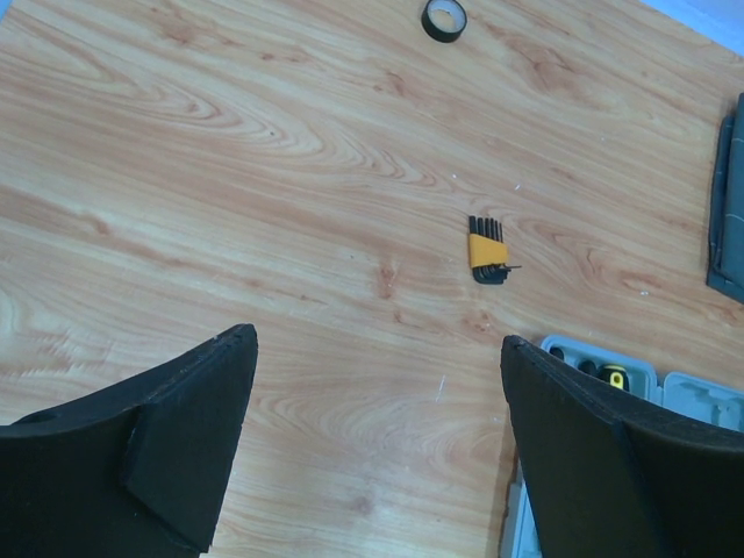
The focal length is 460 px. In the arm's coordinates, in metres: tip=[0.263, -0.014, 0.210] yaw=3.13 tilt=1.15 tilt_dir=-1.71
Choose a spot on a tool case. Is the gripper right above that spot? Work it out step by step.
Tool case: at (714, 403)
Going straight down, the gripper lands at: (303, 373)
Offset right in the image ≈ 0.388 m
Offset up in the image ≈ -0.015 m
Image right, in the arm's axes = (cos(yaw), sin(yaw)) = (cos(3.13), sin(3.13)) = (-1.000, 0.012)
Image up, in the arm's axes = (-sin(yaw), cos(yaw)) = (-0.012, -1.000)
Move = offset right * image right + offset up * image up = 0.388 * (-1.000, 0.012) + (-0.015) * (-0.012, -1.000) = (-0.388, 0.020) m
Goal = tip + move = (0.263, -0.014) + (-0.388, 0.020) = (-0.125, 0.006) m
Distance to move = sqrt((-0.388)^2 + 0.020^2) = 0.389 m
Lined up (within 0.02 m)? 0.389 >= 0.02, so no
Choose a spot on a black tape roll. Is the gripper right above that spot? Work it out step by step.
Black tape roll: at (445, 34)
Going straight down, the gripper lands at: (303, 373)
Offset right in the image ≈ 0.108 m
Offset up in the image ≈ 0.313 m
Image right, in the arm's axes = (cos(yaw), sin(yaw)) = (cos(3.13), sin(3.13)) = (-1.000, 0.012)
Image up, in the arm's axes = (-sin(yaw), cos(yaw)) = (-0.012, -1.000)
Move = offset right * image right + offset up * image up = 0.108 * (-1.000, 0.012) + 0.313 * (-0.012, -1.000) = (-0.112, -0.312) m
Goal = tip + move = (0.263, -0.014) + (-0.112, -0.312) = (0.151, -0.326) m
Distance to move = sqrt((-0.112)^2 + (-0.312)^2) = 0.331 m
Lined up (within 0.02 m)? 0.331 >= 0.02, so no
